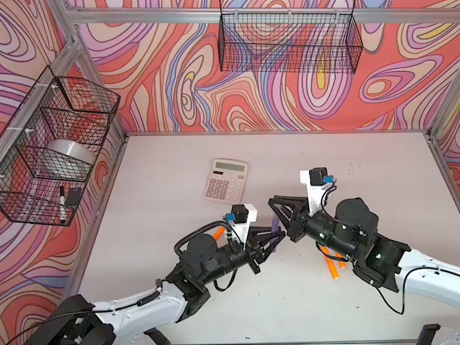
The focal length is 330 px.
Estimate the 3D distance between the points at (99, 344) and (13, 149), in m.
0.48
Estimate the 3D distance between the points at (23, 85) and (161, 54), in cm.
39.5
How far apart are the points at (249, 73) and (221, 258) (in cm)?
65.5
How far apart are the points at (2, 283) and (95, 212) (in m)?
0.38
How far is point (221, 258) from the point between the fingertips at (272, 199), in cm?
16.3
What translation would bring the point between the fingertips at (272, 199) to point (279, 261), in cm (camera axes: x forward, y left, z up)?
19.9, -2.5, -19.5
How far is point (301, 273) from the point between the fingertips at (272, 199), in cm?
29.4
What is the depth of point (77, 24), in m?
0.92
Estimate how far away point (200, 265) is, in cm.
61.8
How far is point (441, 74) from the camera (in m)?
1.11
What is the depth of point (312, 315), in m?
0.82
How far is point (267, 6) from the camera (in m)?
0.94
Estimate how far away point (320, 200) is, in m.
0.66
